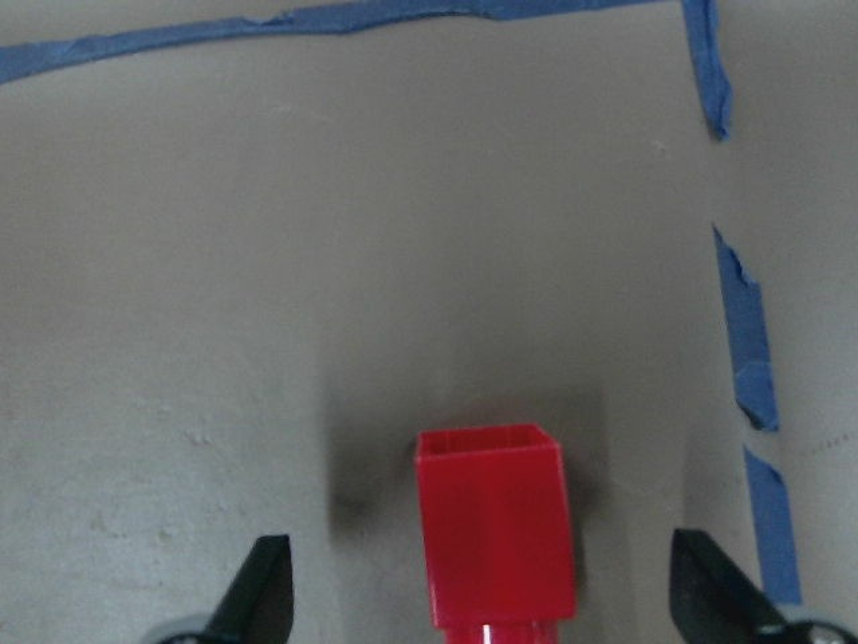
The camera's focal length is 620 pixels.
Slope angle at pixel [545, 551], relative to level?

approx. 1°

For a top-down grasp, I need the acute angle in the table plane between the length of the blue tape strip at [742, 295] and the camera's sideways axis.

approx. 82°

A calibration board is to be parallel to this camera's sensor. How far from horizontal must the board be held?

approx. 0°

